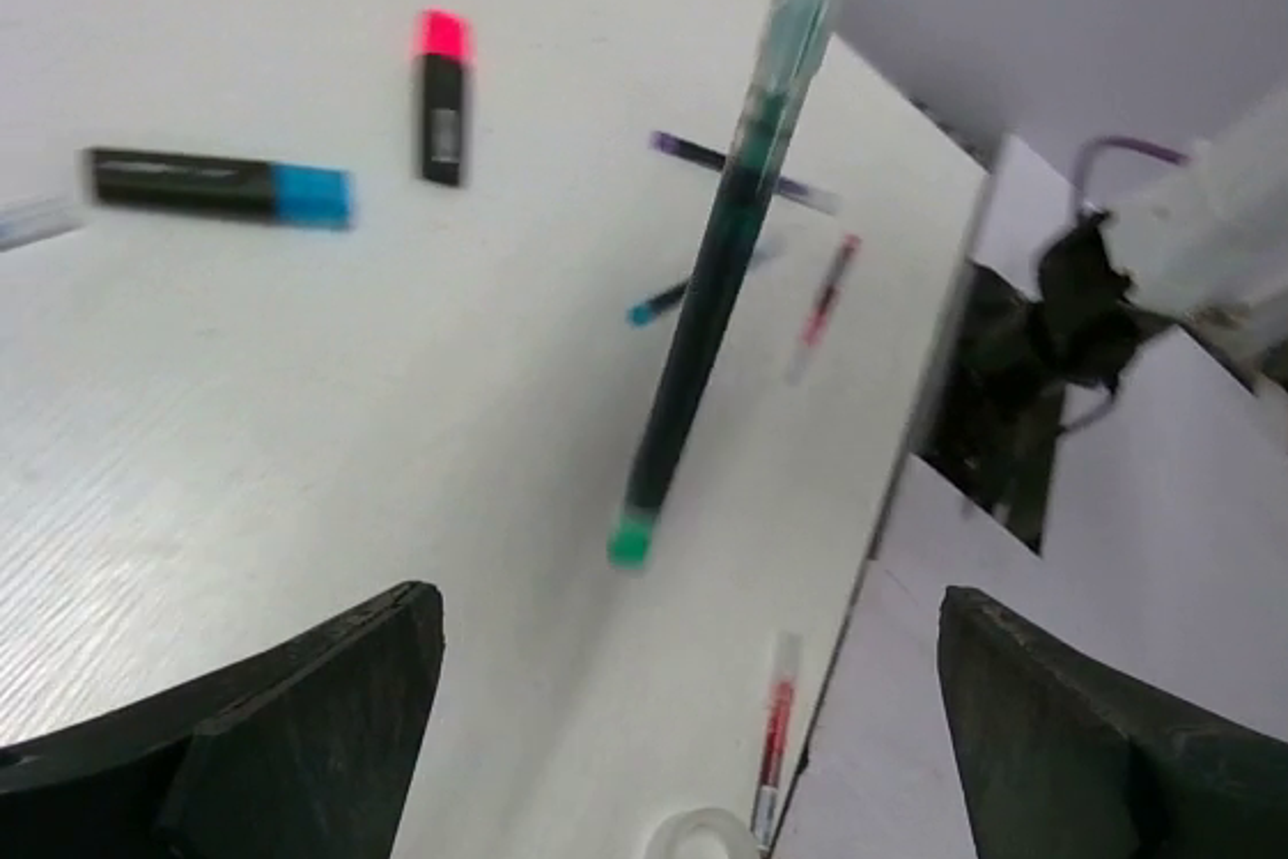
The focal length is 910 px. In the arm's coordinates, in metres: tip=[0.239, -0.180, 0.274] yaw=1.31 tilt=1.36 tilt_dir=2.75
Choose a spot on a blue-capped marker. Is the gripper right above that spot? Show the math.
Blue-capped marker: at (154, 180)
Spot straight below the gripper: (372, 790)
Error right in the picture ≈ -0.133 m
Error up in the picture ≈ 0.240 m
Picture right, in the arm's axes = (cos(yaw), sin(yaw)) = (cos(1.31), sin(1.31)) = (0.258, 0.966)
Picture up, in the arm's axes = (-sin(yaw), cos(yaw)) = (-0.966, 0.258)
Move = error right × picture right + error up × picture up = -0.133 × (0.258, 0.966) + 0.240 × (-0.966, 0.258) = (-0.266, -0.067) m
Goal = tip + move = (0.239, -0.180) + (-0.266, -0.067) = (-0.027, -0.247) m
Length of the move = √((-0.266)² + (-0.067)²) = 0.274 m
Lined up (within 0.02 m)? 0.274 ≥ 0.02, so no
